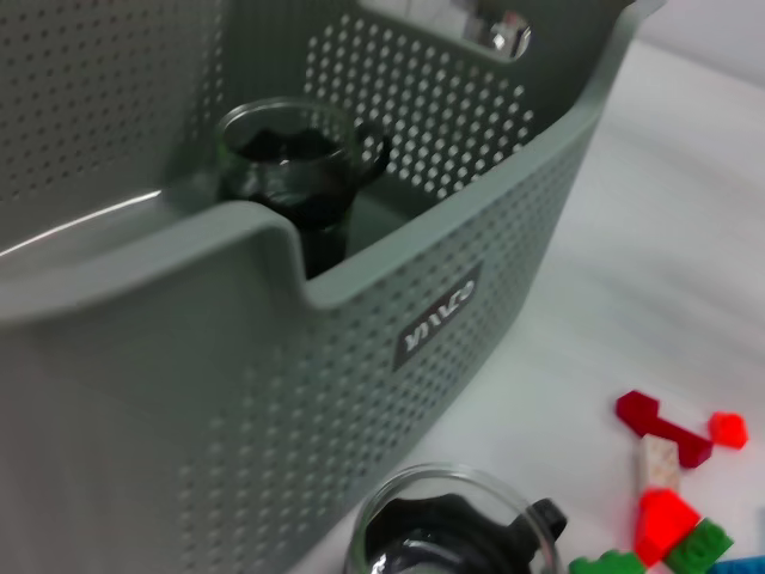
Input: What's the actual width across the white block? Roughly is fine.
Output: roughly 19 mm
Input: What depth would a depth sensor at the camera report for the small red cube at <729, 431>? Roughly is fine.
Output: 383 mm or so.
